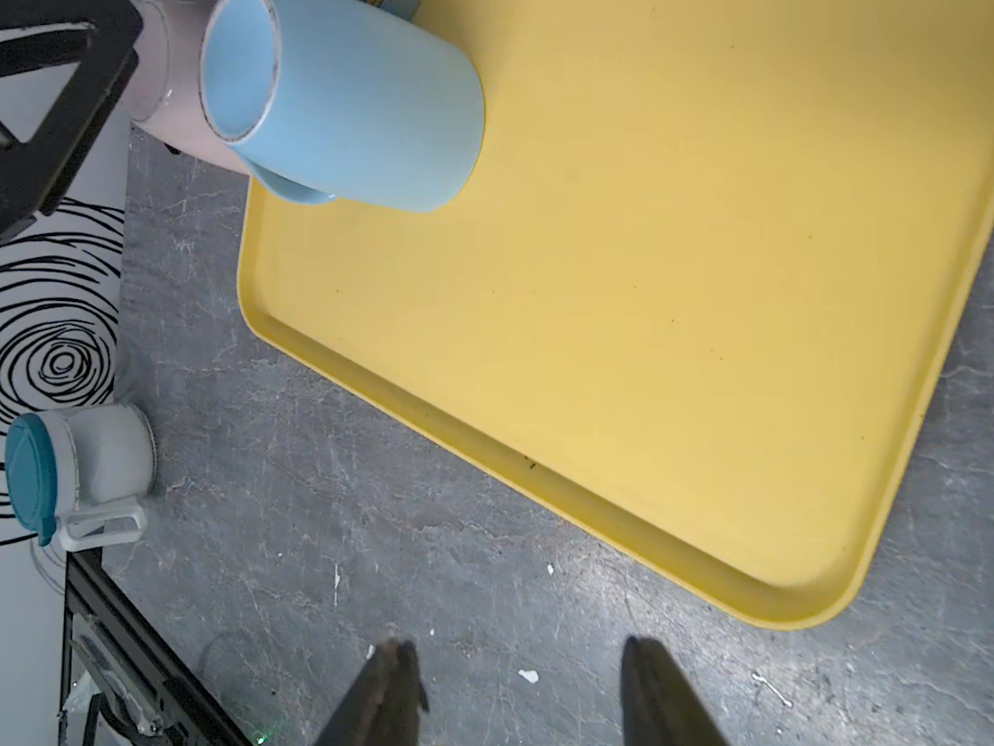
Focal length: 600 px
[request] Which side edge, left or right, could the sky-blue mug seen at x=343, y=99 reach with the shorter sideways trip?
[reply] Left
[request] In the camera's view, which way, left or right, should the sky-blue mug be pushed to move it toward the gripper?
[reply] Right
